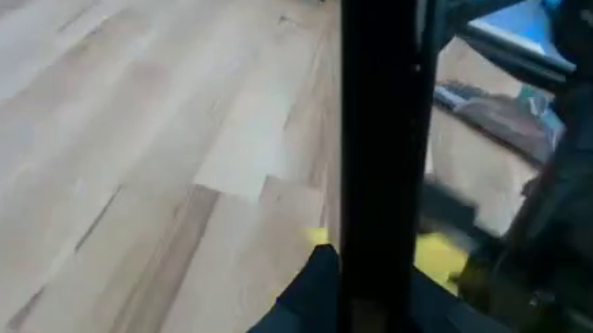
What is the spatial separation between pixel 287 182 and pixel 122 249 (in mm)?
123

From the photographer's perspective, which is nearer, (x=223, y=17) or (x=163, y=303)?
(x=163, y=303)

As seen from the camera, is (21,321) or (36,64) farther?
(36,64)

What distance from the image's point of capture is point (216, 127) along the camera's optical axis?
0.343 m

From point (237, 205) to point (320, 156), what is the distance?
92 mm

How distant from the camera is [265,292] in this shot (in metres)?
0.250

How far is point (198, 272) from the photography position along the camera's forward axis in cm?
24.8

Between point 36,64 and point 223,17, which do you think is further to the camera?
point 223,17

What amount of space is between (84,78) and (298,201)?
18.5cm

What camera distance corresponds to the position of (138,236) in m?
0.253

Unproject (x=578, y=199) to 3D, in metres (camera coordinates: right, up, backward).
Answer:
(0.131, -0.015, -0.198)

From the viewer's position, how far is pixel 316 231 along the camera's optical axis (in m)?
0.296

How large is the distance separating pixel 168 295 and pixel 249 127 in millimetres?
160

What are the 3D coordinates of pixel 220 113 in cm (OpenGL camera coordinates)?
(-6.0, 4.1, -35.7)

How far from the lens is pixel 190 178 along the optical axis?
298 mm

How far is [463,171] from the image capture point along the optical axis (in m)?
0.403

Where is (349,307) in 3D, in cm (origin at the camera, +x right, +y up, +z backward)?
(0.9, -2.3, -7.2)

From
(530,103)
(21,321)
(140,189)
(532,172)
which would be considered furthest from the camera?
(530,103)

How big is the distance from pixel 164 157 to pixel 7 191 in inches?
3.59

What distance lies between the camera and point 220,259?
0.258 m

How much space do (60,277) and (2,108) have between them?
0.137m

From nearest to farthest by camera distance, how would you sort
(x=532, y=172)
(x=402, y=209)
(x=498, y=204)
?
(x=402, y=209) < (x=498, y=204) < (x=532, y=172)

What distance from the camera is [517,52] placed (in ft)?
2.024
